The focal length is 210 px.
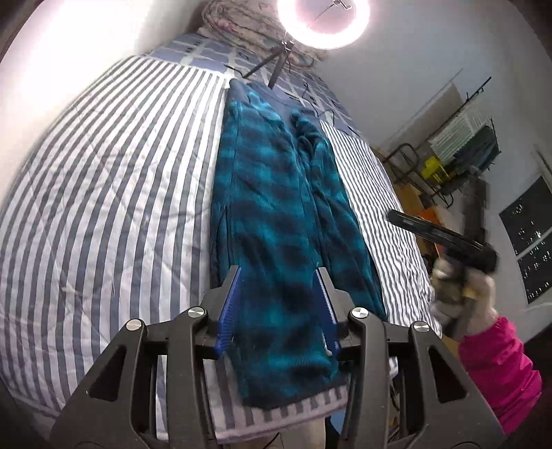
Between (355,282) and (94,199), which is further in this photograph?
(355,282)

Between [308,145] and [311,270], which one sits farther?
[308,145]

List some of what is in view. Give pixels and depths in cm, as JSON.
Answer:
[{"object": "teal-and-black checked fleece garment", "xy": [272, 207], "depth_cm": 29.7}]

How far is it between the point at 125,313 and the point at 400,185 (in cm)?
253.7

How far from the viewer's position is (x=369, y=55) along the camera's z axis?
1.407 m

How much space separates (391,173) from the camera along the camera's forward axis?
7.208 ft

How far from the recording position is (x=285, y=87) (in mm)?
795

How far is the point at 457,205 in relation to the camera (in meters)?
2.577

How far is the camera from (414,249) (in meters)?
0.566

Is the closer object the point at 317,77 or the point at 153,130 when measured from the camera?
the point at 153,130

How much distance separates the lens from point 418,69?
4.776 feet

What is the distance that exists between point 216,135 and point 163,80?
239 mm

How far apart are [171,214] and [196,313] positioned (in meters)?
0.194

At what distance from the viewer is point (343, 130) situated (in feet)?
2.647

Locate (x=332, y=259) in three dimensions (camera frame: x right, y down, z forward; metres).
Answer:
(0.084, 0.064, 0.305)

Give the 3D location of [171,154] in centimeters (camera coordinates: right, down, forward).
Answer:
(-15.8, -9.5, 28.5)

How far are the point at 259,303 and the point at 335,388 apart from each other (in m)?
0.178

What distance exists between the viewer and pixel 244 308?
7.95 inches
